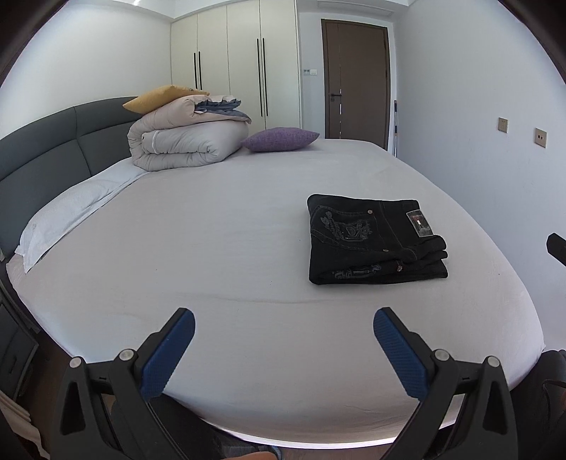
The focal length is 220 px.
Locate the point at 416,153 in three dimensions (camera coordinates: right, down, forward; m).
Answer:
(1.412, -0.965, 1.848)

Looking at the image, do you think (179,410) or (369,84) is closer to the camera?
(179,410)

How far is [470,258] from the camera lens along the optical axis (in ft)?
0.988

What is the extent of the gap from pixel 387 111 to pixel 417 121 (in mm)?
557

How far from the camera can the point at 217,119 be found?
95.6 centimetres

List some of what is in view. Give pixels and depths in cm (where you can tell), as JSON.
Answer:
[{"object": "grey headboard", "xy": [42, 155]}, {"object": "purple cushion", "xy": [279, 139], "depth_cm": 99.3}, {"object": "folded duvet", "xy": [184, 138], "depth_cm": 89.6}, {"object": "yellow cushion", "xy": [160, 99], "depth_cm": 82.6}, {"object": "grey bed sheet", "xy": [212, 247], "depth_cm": 37.7}, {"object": "white pillow", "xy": [70, 212]}]

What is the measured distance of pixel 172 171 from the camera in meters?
0.958

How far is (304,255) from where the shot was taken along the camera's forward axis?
34.8 centimetres

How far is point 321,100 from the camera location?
220.3cm

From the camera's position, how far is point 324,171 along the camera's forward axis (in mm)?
717

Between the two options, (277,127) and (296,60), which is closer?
(277,127)

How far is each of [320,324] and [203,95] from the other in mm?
1182

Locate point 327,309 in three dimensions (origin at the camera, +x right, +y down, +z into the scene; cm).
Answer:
(5.5, 8.1, 26.0)

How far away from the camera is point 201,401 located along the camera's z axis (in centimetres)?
16.3

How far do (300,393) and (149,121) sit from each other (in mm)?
1306

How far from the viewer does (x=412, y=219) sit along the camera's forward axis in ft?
1.227

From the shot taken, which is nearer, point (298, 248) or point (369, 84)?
point (298, 248)

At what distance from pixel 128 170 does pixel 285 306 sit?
4.439ft
